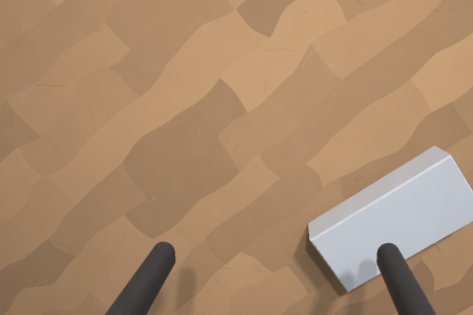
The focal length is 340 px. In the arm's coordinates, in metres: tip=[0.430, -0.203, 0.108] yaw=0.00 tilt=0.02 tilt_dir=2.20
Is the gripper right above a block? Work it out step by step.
Block: pixel (395, 216)
Going straight down, the gripper lands at: (280, 207)
Gap right in the picture ≈ 0.067 m
Gap up in the picture ≈ 0.005 m, after correcting for the viewing angle (in raw pixels, the point is below the landing spot)
Picture right, in the arm's axes = (cos(yaw), sin(yaw)) = (cos(0.00), sin(0.00)) = (1.000, 0.000)
Picture up, in the arm's axes = (-sin(yaw), cos(yaw)) = (0.000, 1.000)
Move = gap right × picture right + gap up × picture up = 0.067 × (1.000, 0.000) + 0.005 × (0.000, 1.000) = (0.067, 0.005) m
Target = tip + move = (0.430, -0.203) + (0.067, 0.005) = (0.497, -0.198) m
Distance to move = √(0.067² + 0.005²) = 0.067 m
Lined up (within 0.02 m)? 0.067 ≥ 0.02, so no
